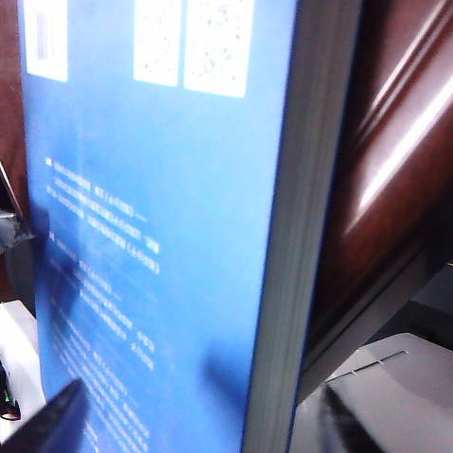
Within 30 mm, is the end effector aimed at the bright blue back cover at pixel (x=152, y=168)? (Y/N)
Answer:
N
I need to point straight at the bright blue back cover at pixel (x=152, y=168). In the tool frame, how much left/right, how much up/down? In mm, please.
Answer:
Go 16 mm to the left and 51 mm up.
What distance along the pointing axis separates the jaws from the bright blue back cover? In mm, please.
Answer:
35 mm in the pointing direction.
